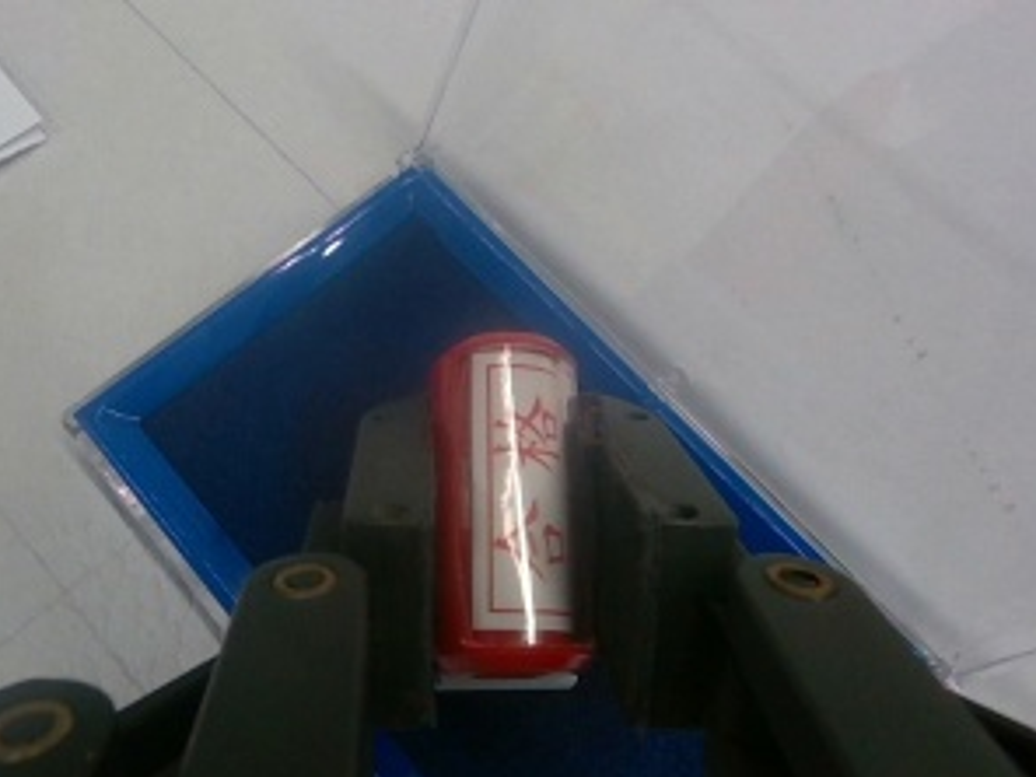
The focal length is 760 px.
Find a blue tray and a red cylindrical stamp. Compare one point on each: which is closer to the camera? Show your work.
Blue tray: at (218, 428), depth ≈ 13.5 cm
Red cylindrical stamp: at (505, 376), depth ≈ 9.8 cm
Compare the depths: 9.8 < 13.5
Closer to the camera: red cylindrical stamp
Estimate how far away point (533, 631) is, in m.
0.087
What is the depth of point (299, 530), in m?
0.131
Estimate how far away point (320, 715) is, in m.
0.055
